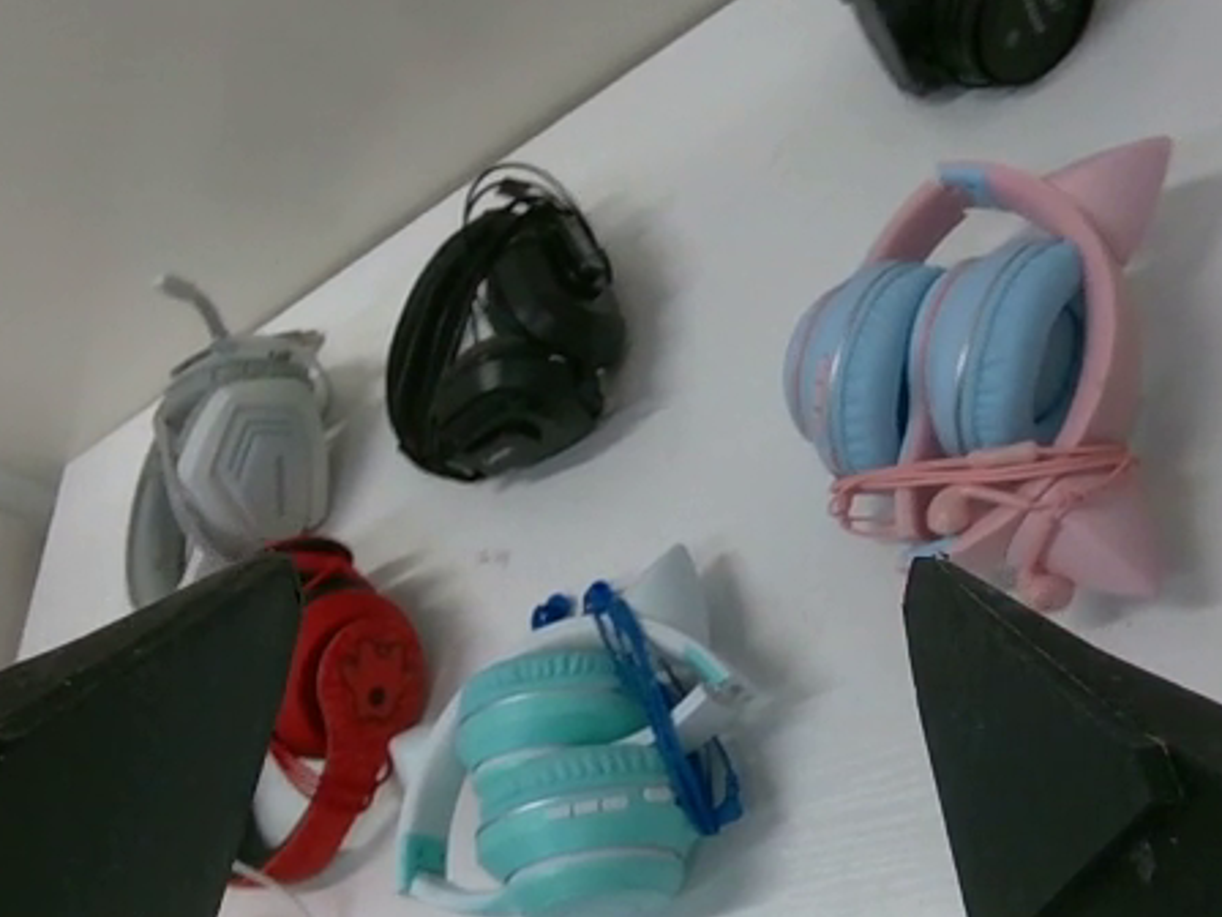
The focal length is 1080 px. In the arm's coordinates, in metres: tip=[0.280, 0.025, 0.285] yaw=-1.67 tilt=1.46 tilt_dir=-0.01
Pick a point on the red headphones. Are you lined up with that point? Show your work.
Red headphones: pixel (355, 683)
Spot straight below the gripper: (1159, 874)
Gap right in the image: about -0.327 m
Gap up in the image: about 0.112 m
Image right, in the arm's axes = (cos(yaw), sin(yaw)) = (cos(-1.67), sin(-1.67)) = (-0.099, -0.995)
Image up, in the arm's axes = (-sin(yaw), cos(yaw)) = (0.995, -0.099)
Move = gap right * image right + gap up * image up = -0.327 * (-0.099, -0.995) + 0.112 * (0.995, -0.099) = (0.144, 0.314) m
Target = tip + move = (0.280, 0.025) + (0.144, 0.314) = (0.424, 0.339) m
Length of the move = sqrt(0.144^2 + 0.314^2) = 0.345 m
Lined up (within 0.02 m)? 0.345 >= 0.02, so no
